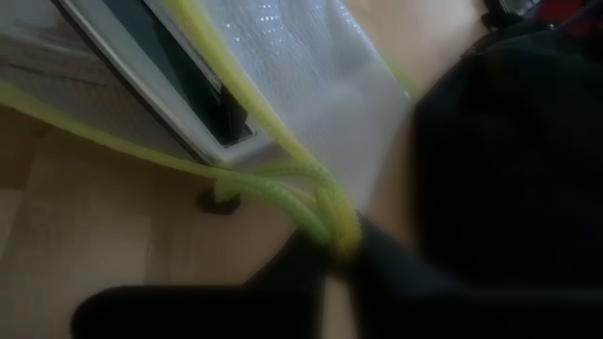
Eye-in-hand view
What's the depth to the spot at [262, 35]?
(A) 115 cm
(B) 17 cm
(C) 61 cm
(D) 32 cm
(B) 17 cm
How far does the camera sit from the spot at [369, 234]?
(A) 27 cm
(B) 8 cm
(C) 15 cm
(B) 8 cm
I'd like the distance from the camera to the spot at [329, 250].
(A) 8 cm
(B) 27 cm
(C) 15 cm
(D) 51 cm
(A) 8 cm
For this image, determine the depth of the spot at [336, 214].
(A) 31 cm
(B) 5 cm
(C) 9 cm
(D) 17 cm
(C) 9 cm
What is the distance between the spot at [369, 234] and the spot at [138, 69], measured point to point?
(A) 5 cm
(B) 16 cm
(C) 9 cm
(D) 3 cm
(C) 9 cm
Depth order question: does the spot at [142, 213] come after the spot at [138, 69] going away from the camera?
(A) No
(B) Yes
(B) Yes
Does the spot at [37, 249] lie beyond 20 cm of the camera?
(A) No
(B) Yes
(A) No
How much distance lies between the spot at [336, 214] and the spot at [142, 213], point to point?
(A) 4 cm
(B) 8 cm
(B) 8 cm
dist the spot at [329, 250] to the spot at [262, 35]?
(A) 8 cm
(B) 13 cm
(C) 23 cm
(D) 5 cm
(B) 13 cm
